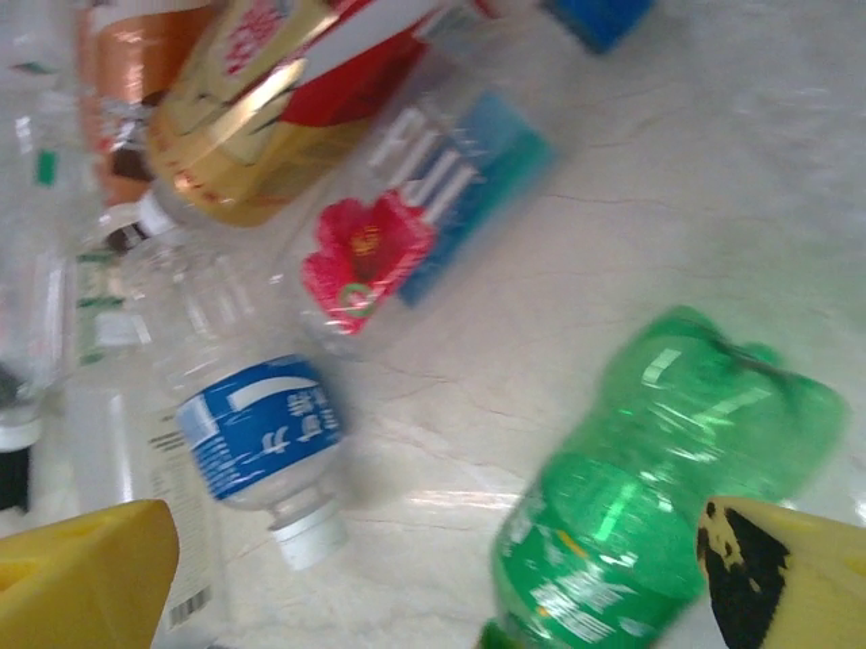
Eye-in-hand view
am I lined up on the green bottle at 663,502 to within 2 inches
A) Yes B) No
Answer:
B)
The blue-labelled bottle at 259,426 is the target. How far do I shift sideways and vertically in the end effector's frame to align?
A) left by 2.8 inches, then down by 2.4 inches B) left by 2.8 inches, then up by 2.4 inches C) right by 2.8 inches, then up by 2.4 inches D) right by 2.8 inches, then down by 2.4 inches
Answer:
A)
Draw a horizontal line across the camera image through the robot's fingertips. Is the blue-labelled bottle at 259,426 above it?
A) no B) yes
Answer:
B)
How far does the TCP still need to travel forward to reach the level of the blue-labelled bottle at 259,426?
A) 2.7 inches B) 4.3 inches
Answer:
B)
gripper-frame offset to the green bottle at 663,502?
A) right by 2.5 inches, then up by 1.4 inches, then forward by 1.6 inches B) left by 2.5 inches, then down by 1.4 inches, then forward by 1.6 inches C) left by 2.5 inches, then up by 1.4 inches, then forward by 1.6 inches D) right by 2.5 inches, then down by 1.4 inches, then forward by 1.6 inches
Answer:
D)
